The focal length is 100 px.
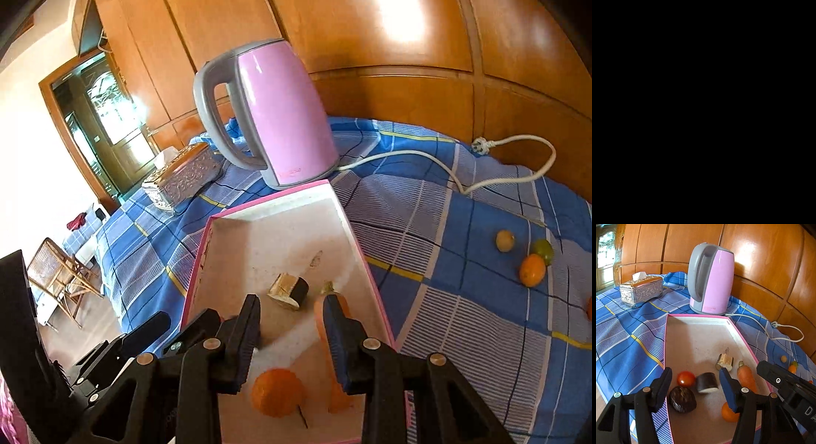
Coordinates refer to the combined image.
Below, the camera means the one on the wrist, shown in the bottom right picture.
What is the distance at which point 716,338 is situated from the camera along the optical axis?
0.900 feet

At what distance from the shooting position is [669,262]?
1.754ft

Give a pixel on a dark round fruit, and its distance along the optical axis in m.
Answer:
(682, 399), 0.119 m

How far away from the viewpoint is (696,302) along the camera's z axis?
332 millimetres

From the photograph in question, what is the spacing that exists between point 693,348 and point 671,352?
0.05 metres

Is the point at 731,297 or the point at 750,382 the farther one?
the point at 731,297

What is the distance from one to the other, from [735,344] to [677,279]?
52.7 centimetres

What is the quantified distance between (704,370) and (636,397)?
0.493 ft

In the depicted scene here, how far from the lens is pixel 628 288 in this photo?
273mm

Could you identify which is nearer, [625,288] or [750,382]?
[750,382]

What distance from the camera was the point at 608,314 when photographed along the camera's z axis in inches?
10.20

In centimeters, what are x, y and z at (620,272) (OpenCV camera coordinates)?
(-97.6, -77.1, 75.9)

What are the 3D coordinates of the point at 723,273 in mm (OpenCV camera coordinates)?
(56, -183, 273)

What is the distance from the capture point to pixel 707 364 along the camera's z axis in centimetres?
20.5

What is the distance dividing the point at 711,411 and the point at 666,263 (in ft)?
2.56

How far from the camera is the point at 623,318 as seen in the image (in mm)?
262

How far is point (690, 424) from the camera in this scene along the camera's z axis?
0.359 ft

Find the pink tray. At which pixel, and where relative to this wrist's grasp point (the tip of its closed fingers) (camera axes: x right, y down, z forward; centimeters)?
(693,345), offset (-1.5, -1.8, 11.0)

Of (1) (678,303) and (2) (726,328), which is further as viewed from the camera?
(1) (678,303)
